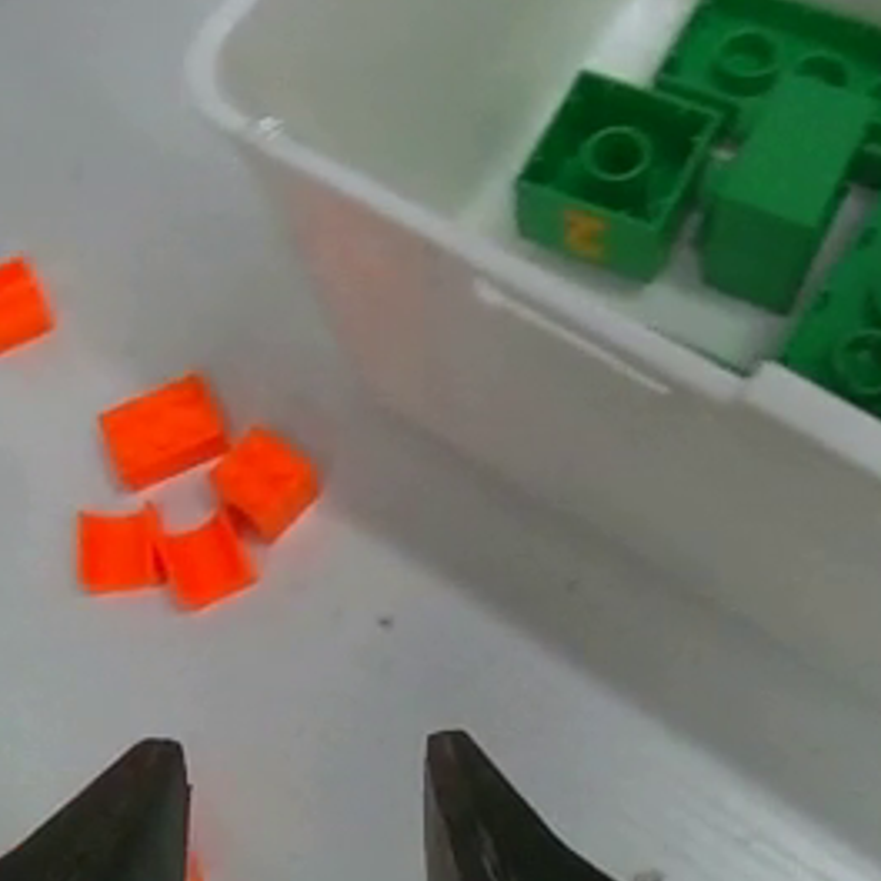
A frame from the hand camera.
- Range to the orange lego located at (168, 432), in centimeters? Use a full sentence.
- From where the picture was taken, the orange lego located at (168, 432) is about 27.3 cm away.
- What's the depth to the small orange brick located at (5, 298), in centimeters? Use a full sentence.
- Along the camera's viewing axis, the small orange brick located at (5, 298) is 29.4 cm out.
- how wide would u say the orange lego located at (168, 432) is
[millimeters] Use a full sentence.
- A gripper closing on the orange lego located at (168, 432) needs an opening of about 24 mm.
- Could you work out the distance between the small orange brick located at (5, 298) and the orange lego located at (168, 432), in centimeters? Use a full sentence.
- The small orange brick located at (5, 298) and the orange lego located at (168, 432) sit about 5.5 cm from each other.
